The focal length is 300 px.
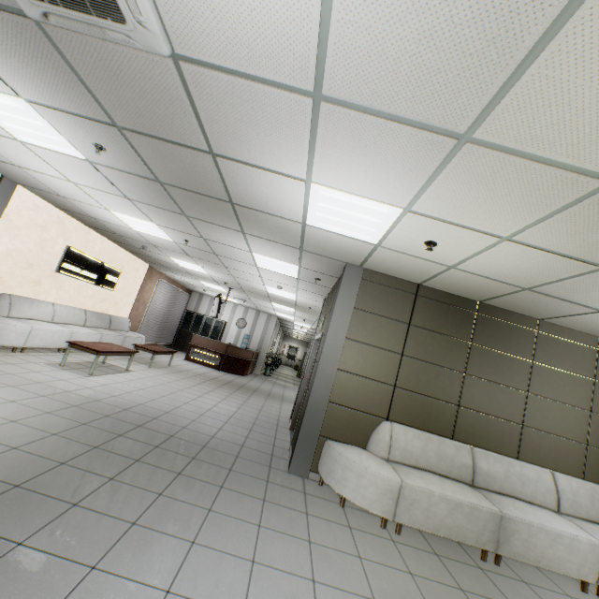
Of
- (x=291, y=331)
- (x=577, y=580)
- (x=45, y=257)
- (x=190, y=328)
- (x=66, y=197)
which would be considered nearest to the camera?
(x=577, y=580)

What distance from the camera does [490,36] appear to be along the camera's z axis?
1.38 meters

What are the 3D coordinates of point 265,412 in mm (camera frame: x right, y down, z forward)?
(-881, 2910, 7727)

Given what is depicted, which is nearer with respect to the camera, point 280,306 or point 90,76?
point 90,76

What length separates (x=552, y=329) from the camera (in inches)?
190

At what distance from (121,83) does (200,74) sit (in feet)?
2.70

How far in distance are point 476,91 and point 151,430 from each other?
5.15m

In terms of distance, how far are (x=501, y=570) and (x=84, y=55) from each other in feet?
20.8

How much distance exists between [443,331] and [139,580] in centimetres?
455

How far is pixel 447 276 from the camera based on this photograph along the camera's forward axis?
4.23 meters

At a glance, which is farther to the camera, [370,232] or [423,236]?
[370,232]

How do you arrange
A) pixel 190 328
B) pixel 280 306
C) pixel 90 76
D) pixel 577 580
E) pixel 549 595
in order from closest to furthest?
pixel 90 76, pixel 549 595, pixel 577 580, pixel 280 306, pixel 190 328

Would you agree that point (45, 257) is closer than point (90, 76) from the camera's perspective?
No

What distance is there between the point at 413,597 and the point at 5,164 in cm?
813

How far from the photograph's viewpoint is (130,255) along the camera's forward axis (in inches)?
412

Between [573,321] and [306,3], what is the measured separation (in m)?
5.37

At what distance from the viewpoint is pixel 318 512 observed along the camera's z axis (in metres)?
3.46

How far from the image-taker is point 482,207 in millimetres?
2564

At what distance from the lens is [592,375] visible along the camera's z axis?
4.71 m

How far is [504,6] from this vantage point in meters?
1.27

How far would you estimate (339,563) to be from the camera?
2666 mm

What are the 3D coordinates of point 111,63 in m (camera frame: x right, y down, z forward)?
(-1.39, -1.75, 2.21)

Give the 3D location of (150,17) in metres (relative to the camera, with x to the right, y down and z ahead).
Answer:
(-0.87, -1.64, 1.74)
